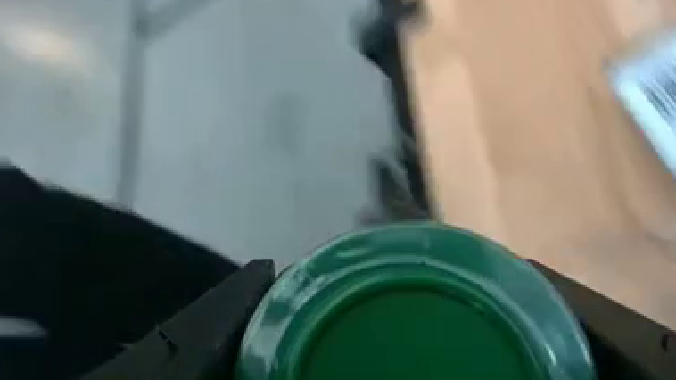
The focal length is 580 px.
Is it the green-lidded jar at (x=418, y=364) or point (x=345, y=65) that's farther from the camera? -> As for the green-lidded jar at (x=418, y=364) and point (x=345, y=65), the farther away is point (x=345, y=65).
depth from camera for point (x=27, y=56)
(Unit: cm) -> From where the picture was taken, point (x=27, y=56) is about 311.9cm away.
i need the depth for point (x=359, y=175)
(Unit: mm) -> In this image, the depth of point (x=359, y=175) is roughly 1463mm.
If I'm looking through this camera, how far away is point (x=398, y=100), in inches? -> In this image, the depth of point (x=398, y=100) is roughly 17.1in.
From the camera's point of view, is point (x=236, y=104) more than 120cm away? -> Yes
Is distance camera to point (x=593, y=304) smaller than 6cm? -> No
